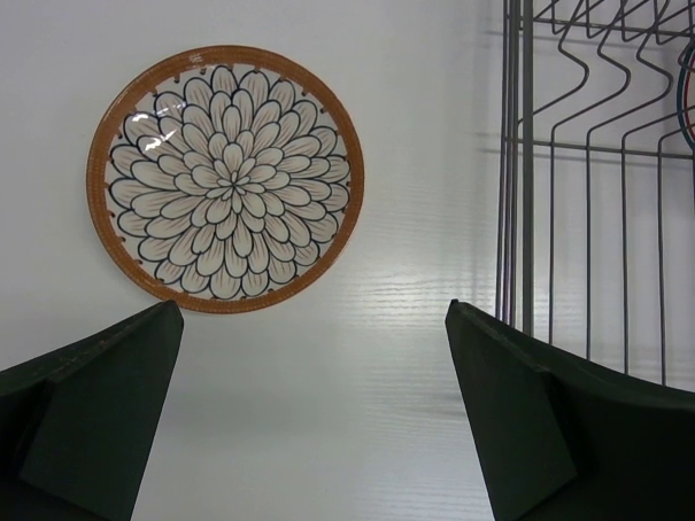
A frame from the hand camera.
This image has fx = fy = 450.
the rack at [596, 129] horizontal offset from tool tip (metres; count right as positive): 0.236
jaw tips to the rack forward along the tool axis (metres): 0.247
